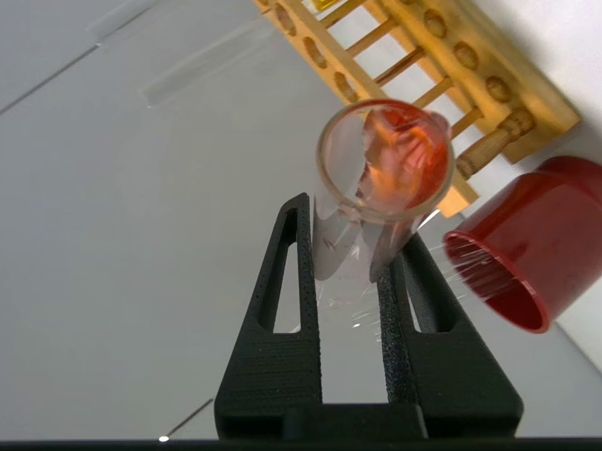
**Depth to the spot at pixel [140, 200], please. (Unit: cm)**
44.5

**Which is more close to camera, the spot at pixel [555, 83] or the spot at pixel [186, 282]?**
spot at pixel [555, 83]

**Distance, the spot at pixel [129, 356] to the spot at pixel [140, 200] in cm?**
16.4

